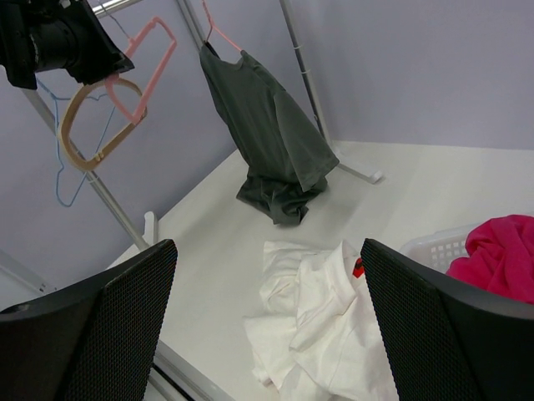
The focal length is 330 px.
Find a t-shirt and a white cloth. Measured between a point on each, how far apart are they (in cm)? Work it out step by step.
T-shirt: at (292, 139), depth ≈ 55.4 cm
White cloth: at (315, 340), depth ≈ 41.5 cm
Offset in the image plane ≈ 28.3 cm
Depth offset = 55.4 − 41.5 = 13.9 cm
Distance = √(offset in the image plane² + depth offset²) = √(28.3² + 13.9²) = 31.5 cm
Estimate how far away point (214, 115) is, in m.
1.118
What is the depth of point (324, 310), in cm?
41.6
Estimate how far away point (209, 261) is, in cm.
75.7
